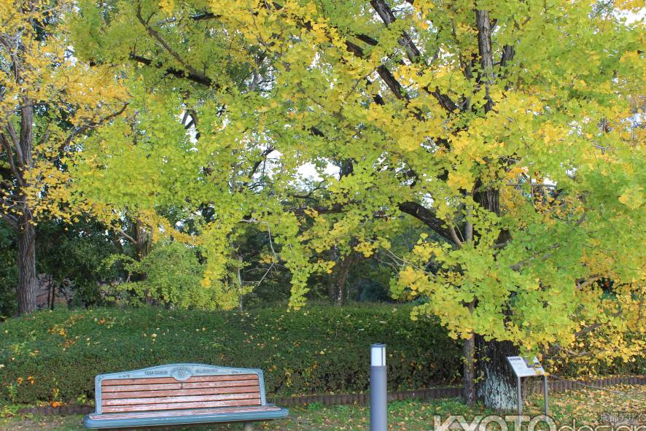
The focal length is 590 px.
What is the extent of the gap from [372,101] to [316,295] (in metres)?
16.7

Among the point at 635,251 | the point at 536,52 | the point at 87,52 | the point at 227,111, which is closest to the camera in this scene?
the point at 635,251

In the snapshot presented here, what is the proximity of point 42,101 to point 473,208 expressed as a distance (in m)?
8.17

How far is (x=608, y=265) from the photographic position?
6.04 m

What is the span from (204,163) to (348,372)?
3.41 metres

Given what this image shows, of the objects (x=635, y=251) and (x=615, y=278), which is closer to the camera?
(x=635, y=251)

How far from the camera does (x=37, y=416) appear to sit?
21.1 ft

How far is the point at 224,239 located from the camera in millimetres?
6162

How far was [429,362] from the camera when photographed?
811cm

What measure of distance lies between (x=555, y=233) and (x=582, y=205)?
36cm

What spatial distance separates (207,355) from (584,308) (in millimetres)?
4355

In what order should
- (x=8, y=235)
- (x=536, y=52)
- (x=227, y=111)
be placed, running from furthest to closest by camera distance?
(x=8, y=235), (x=227, y=111), (x=536, y=52)

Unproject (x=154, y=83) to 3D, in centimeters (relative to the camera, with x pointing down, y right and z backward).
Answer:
(-204, -260, -912)

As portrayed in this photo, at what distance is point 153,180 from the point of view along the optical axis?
6149 mm

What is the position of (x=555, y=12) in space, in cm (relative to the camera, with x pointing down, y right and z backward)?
(-186, 213, -553)

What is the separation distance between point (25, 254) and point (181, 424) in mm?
8383

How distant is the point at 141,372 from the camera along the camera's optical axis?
5742 millimetres

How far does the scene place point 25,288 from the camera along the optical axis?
11985mm

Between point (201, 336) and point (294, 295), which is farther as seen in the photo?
point (201, 336)

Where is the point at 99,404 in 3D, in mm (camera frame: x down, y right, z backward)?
(1737, -2055, -5380)

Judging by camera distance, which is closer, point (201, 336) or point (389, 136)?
point (389, 136)

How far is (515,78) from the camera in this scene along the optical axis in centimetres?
615

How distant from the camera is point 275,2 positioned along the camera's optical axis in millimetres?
6783
